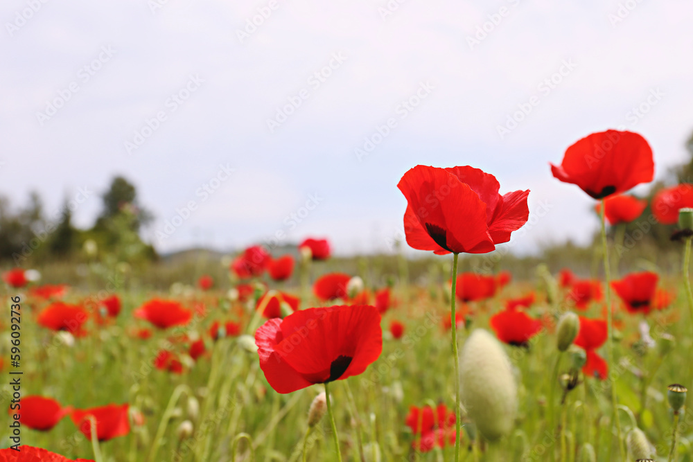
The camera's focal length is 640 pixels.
- real length of the red poppy flower at pixel (319, 345): 6.7 cm
- the red poppy flower at pixel (319, 345) z distance from camera: 34.1 cm
- true length of the red flower in background at pixel (459, 210): 6.6 cm
- the red flower in background at pixel (459, 210) camera depth: 34.0 cm
